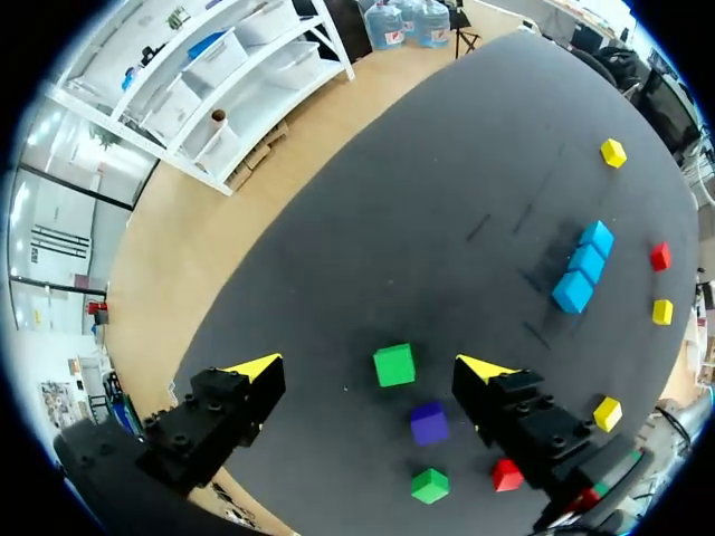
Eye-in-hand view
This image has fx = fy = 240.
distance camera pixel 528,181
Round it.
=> 0.21 m from the camera.
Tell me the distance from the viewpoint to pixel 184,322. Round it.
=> It's roughly 1.26 m from the lens.
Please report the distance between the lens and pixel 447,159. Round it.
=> Estimated at 0.23 m.
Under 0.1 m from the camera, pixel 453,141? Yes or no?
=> no
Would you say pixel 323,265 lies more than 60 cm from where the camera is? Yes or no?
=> no
